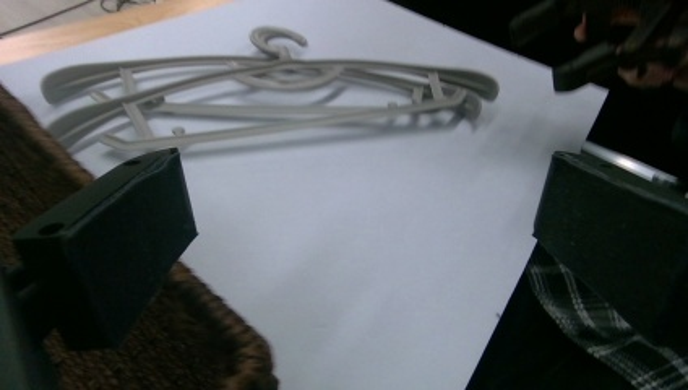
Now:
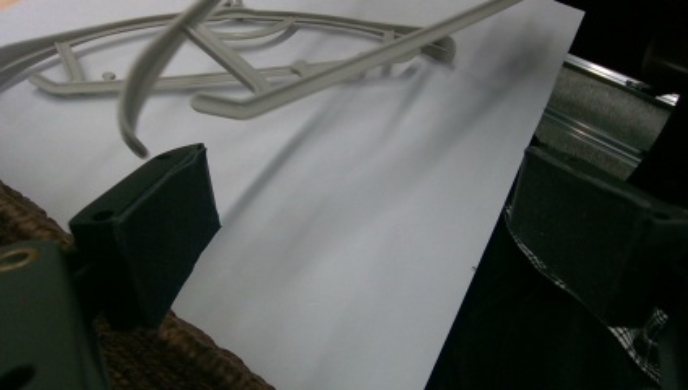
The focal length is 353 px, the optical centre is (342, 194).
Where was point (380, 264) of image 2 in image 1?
[396, 298]
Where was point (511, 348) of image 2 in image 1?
out of view
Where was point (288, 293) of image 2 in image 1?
[296, 314]
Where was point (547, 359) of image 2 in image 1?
out of view
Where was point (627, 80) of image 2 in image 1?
[653, 175]
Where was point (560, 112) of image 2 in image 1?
hidden
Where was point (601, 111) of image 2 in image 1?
hidden
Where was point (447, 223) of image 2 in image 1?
[468, 267]
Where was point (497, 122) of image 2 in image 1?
[522, 178]
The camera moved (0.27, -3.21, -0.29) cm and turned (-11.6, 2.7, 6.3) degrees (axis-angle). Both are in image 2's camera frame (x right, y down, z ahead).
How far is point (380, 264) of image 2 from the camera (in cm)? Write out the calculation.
Same point in image 1: (396, 298)
Lens distortion: small
Without the rotation = (396, 298) rotated by (11.6, -2.7, -6.3) degrees = (384, 218)
Shift in y = 218 - 264 = -46 px
Pixels from centre = 218 - 194 = 24 px
Depth = (focal length · move down - pixels from centre · move ahead) / shift = (353 · (-3.21) - 24 · (-0.29)) / (-46) = (-1133.13 - (-6.96)) / (-46) = -1126.17 / (-46) = 24.5 cm
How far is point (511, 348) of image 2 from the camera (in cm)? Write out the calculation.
Same point in image 1: out of view, so can't triangulate
Estimated depth ≈ 28.2 cm
